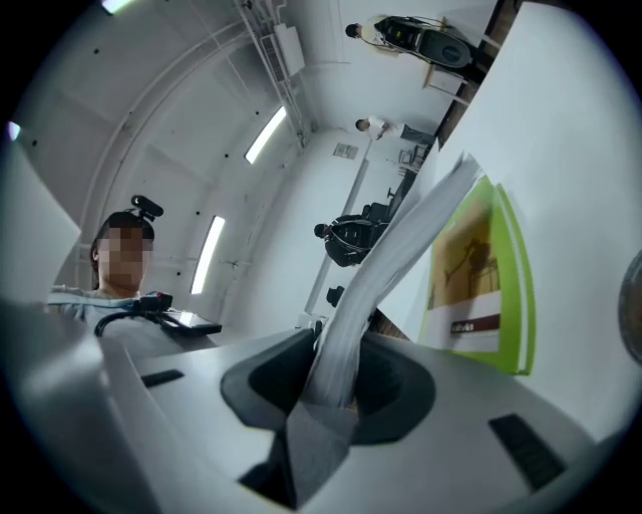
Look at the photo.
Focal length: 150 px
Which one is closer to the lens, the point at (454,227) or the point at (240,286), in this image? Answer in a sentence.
Looking at the point at (454,227) and the point at (240,286), the camera sits closer to the point at (454,227).
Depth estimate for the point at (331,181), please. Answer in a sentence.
The distance from the camera to the point at (331,181) is 3.21 m.
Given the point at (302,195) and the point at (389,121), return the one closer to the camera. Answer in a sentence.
Of the point at (302,195) and the point at (389,121), nearest the camera position is the point at (389,121).
